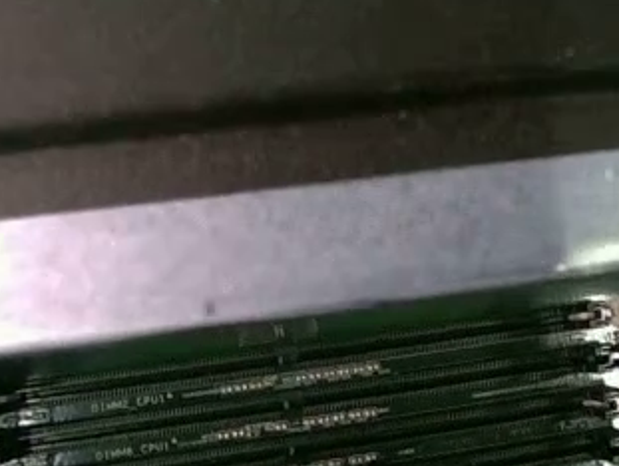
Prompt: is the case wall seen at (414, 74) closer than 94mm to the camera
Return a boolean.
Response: true

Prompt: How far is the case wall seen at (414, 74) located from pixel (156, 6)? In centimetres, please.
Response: approx 1.3cm

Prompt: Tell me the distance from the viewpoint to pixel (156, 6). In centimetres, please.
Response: Roughly 4.0cm.

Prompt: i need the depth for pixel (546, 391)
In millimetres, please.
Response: Close to 183mm.

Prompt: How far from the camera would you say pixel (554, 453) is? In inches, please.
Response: Roughly 7.1in from the viewpoint.

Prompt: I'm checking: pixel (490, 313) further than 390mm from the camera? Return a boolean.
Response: false

